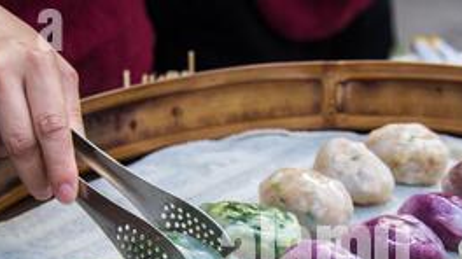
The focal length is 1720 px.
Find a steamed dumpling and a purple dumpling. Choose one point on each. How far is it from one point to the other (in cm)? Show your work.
Steamed dumpling: pixel (308, 198), depth ≈ 106.6 cm
Purple dumpling: pixel (394, 242), depth ≈ 102.7 cm
Gap in the image plane ≈ 5.9 cm
Depth gap = 106.6 - 102.7 = 3.9 cm
Distance = sqrt(gap in the image plane^2 + depth gap^2) = sqrt(5.9^2 + 3.9^2) = 7.1 cm
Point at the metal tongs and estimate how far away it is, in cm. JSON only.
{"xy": [154, 223], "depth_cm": 102.6}
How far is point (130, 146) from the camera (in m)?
1.172
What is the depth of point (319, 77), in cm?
119.8
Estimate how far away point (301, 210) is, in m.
1.069
